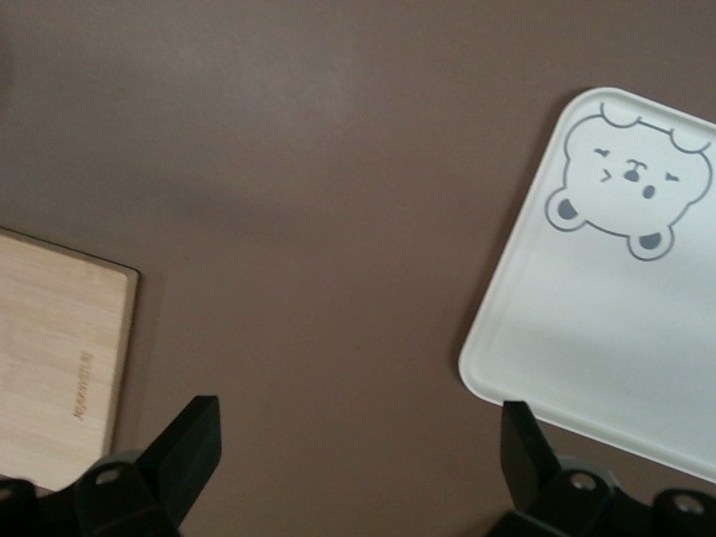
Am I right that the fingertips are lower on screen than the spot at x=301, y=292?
yes
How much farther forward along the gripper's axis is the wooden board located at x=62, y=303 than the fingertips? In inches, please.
10.0 inches
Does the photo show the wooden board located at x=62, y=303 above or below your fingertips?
above
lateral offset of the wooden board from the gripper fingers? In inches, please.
11.0 inches to the left
